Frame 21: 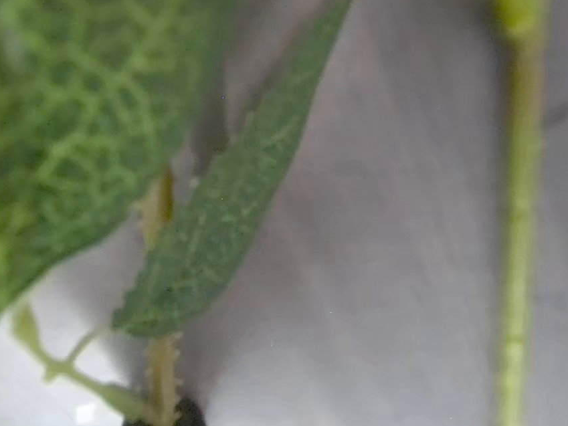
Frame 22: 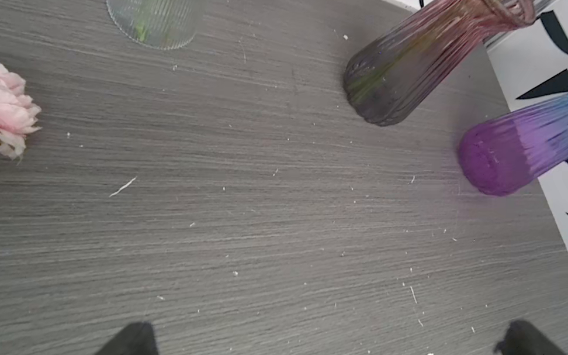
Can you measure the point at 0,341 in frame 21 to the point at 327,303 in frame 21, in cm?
6.3 centimeters

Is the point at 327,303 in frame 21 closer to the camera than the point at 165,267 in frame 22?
Yes

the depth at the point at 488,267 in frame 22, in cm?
51.6 centimeters

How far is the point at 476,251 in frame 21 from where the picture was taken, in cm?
8.8 centimeters

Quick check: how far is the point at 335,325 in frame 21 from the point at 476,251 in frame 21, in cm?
2.6 centimeters

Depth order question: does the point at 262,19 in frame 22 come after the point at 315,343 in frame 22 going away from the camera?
Yes

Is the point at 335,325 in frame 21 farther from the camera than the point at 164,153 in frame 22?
No

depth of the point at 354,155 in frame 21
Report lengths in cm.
7.4 centimeters

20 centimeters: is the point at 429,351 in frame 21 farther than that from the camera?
No

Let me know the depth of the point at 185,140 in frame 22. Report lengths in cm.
37.2 centimeters

